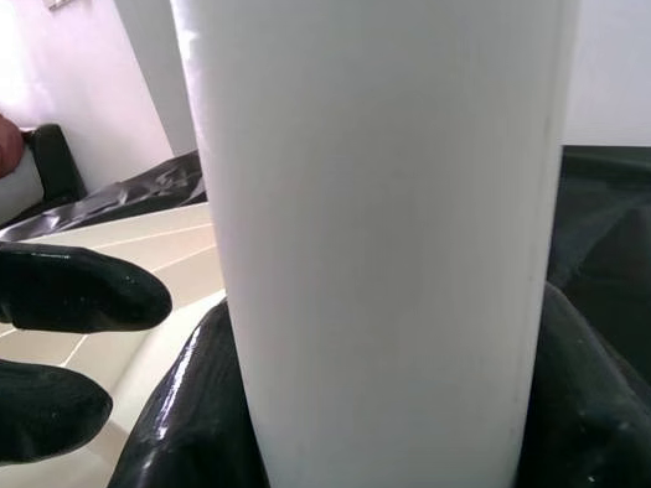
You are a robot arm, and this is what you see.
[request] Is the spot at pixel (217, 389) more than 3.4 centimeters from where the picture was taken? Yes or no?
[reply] Yes
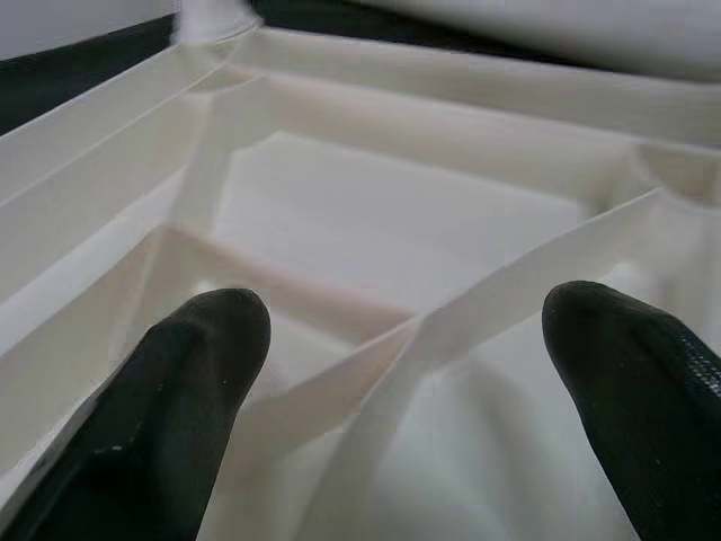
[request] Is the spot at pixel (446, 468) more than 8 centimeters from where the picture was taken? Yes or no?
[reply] Yes
